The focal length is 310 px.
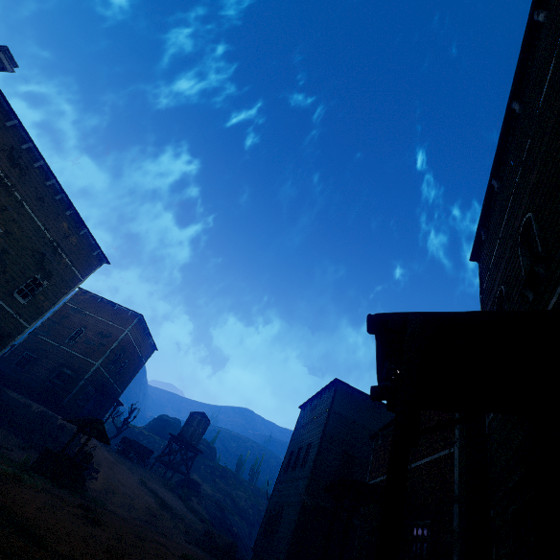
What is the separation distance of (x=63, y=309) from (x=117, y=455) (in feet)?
53.3

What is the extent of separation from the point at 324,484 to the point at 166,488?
17.3 m

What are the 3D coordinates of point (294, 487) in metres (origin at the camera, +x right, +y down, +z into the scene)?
(1.00, 12.96, 19.64)

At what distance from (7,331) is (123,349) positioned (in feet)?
52.7

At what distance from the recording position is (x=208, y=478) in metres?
42.1

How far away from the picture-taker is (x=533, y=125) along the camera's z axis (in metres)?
6.09

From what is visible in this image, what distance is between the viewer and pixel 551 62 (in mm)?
5454

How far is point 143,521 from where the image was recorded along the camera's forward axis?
1577 centimetres

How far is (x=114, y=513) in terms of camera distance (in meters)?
12.5

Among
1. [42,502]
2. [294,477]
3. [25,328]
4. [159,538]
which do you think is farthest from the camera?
[294,477]

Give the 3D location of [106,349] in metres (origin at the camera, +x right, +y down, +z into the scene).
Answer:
(-16.99, 6.80, 31.10)

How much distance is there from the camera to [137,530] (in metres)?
10.5

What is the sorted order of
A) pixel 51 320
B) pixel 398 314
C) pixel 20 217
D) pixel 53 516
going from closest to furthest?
pixel 398 314, pixel 53 516, pixel 20 217, pixel 51 320

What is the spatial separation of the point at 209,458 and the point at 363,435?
41.6m

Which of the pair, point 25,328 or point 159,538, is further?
point 25,328

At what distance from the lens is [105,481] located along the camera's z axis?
18.2 meters

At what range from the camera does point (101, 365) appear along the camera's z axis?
30.6 meters

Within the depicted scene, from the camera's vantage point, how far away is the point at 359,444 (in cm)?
1969

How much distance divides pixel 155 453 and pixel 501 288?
4982cm

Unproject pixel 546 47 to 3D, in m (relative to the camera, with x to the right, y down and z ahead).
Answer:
(5.35, -4.67, 5.84)

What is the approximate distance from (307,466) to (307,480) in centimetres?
113
